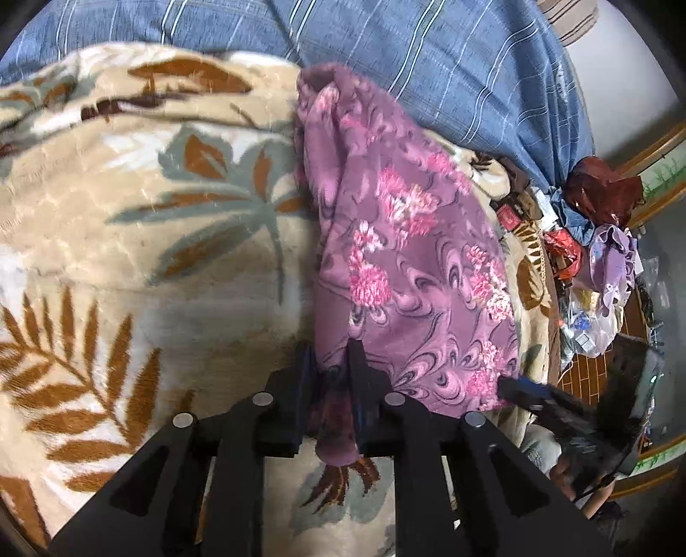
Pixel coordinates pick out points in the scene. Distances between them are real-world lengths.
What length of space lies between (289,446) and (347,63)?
0.33m

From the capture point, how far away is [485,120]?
318mm

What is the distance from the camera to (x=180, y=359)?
0.341 ft

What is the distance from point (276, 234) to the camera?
0.15m

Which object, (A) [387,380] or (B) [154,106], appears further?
(B) [154,106]

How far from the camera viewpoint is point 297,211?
16.9cm

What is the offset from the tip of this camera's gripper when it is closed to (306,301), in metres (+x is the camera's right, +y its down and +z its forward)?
(-0.015, -0.024, 0.020)

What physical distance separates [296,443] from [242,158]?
170mm

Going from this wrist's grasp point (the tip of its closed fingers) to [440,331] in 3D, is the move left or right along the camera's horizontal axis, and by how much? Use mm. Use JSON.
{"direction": "right", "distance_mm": 62}

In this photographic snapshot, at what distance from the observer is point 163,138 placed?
0.13 m

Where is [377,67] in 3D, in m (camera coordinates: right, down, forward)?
(0.051, -0.253, 0.231)

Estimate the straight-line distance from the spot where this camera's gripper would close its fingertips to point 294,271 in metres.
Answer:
0.05

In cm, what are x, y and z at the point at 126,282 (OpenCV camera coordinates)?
(-9.9, 0.0, 9.8)

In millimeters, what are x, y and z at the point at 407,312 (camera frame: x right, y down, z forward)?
(39, 16, 134)

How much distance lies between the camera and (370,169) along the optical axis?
0.452 ft

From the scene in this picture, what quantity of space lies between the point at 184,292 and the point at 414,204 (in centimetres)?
14.6

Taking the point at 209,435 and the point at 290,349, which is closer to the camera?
the point at 209,435

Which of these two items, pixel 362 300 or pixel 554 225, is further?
pixel 554 225

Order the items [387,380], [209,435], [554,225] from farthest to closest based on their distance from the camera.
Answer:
[554,225] → [387,380] → [209,435]

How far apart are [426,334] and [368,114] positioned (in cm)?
14.4

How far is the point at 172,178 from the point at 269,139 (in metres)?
0.08

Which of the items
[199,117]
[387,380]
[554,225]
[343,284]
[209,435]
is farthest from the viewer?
[554,225]

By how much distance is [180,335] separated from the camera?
10.8 centimetres

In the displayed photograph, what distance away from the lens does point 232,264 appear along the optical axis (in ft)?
0.44

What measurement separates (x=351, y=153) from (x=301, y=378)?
0.12m

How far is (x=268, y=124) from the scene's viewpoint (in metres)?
0.18

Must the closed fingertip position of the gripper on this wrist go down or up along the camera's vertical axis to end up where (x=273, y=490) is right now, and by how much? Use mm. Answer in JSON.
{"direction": "down", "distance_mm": 74}
